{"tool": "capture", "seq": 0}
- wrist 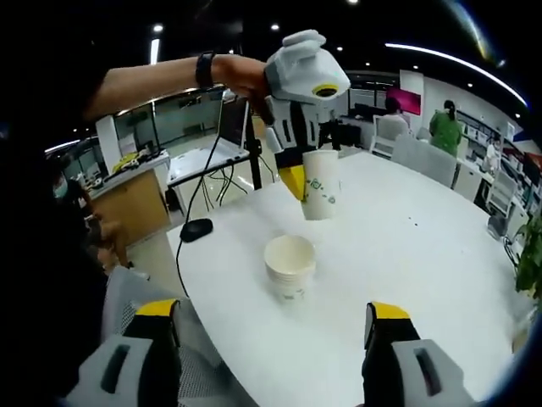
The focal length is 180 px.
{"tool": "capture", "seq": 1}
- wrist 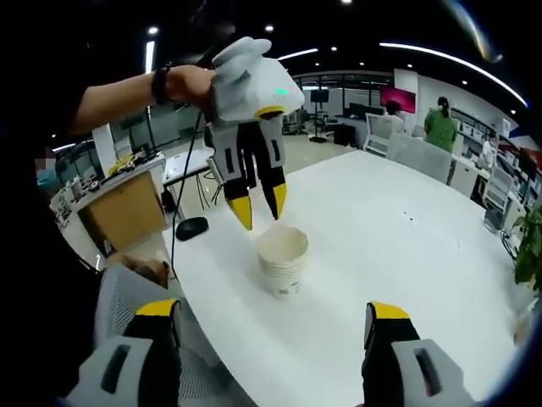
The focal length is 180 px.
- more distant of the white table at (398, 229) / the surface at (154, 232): the surface at (154, 232)
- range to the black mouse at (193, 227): 45 centimetres
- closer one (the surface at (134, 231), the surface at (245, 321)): the surface at (245, 321)
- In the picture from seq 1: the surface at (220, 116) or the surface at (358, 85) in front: the surface at (220, 116)
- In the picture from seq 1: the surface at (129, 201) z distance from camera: 133 centimetres
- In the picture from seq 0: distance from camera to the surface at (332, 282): 32 centimetres
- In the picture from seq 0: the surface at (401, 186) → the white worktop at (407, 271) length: 49 centimetres
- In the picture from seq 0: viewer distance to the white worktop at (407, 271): 30 centimetres
